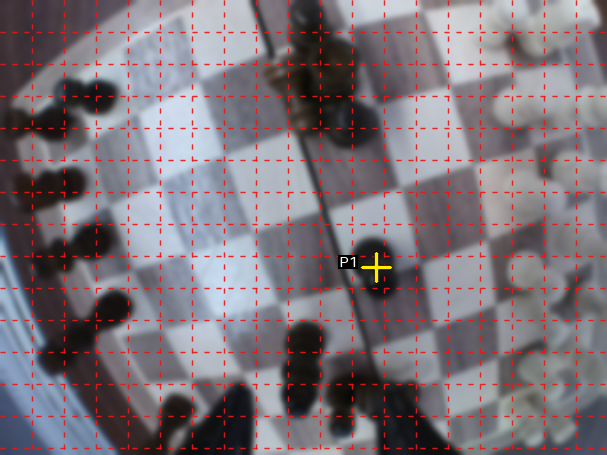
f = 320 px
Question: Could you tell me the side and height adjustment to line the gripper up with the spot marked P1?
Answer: Needs 18 mm to the right and 38 mm up to point at the spot marked P1.

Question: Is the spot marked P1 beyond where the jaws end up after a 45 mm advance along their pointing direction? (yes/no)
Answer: No.

